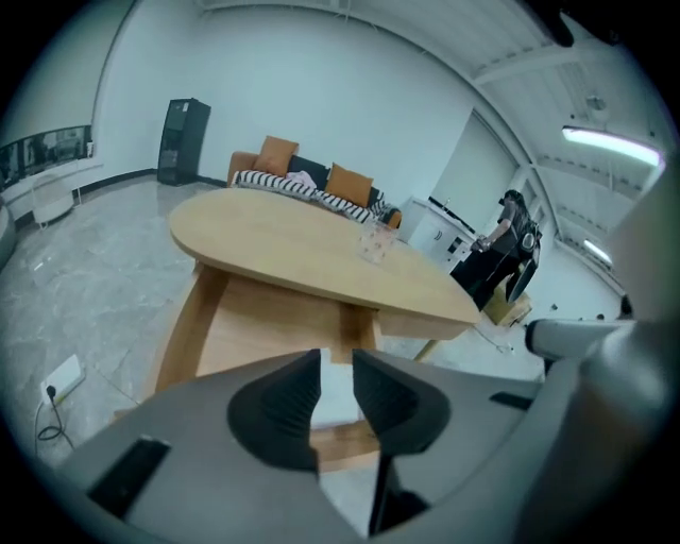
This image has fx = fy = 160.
- What is the distance between the camera and the wooden table @ (287, 239)?
- 31.4 cm
- I'd like the distance from the camera to point (192, 252).
- 18.5 cm
- Identify whichever of point (327, 294) and point (292, 128) lies farther from the camera.
- Point (292, 128)
- What's the distance from my viewpoint to point (397, 346)?
- 79.9 cm
